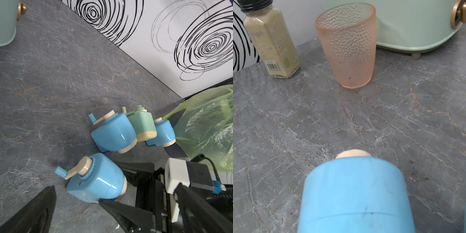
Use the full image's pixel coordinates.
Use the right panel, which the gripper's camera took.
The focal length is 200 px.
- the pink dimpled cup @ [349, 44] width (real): 7 cm.
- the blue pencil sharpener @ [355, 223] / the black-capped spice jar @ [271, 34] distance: 29 cm.
